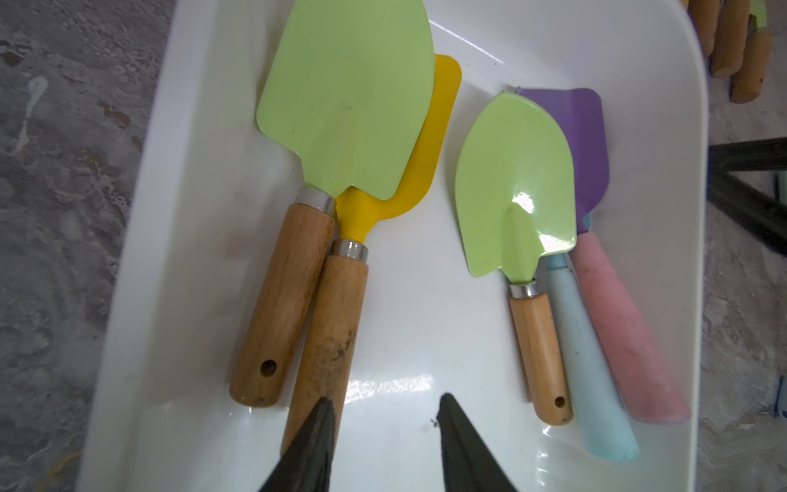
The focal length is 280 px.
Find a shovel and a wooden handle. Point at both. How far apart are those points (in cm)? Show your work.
Shovel: at (515, 168), depth ≈ 16.0 cm
Wooden handle: at (307, 228), depth ≈ 11.8 cm
Gap across the image ≈ 11.4 cm
Depth gap = 16.0 − 11.8 = 4.2 cm
Total distance = √(gap across the image² + depth gap²) = √(11.4² + 4.2²) = 12.1 cm
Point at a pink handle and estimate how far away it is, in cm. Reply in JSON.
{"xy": [654, 400], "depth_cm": 14.0}
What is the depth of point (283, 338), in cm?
11.2
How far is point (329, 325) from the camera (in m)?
0.116
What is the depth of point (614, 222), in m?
0.185
